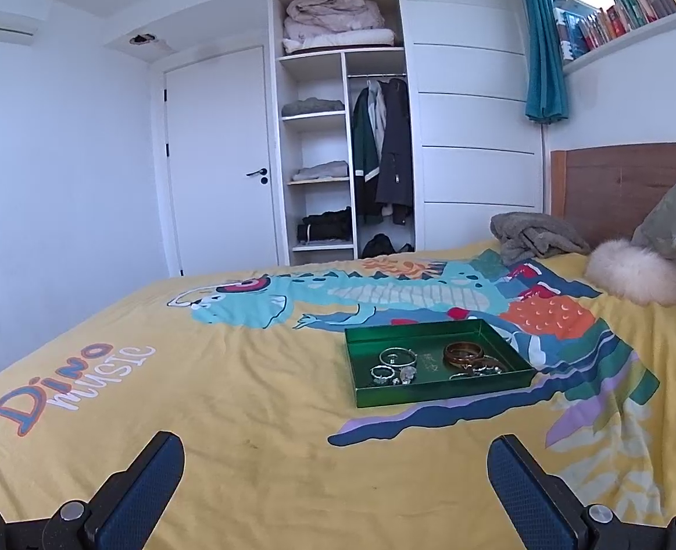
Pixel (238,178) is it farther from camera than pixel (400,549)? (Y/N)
Y
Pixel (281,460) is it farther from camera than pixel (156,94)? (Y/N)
N
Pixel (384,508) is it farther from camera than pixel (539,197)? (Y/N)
N
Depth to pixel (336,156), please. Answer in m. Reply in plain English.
Roughly 2.32 metres from the viewpoint.
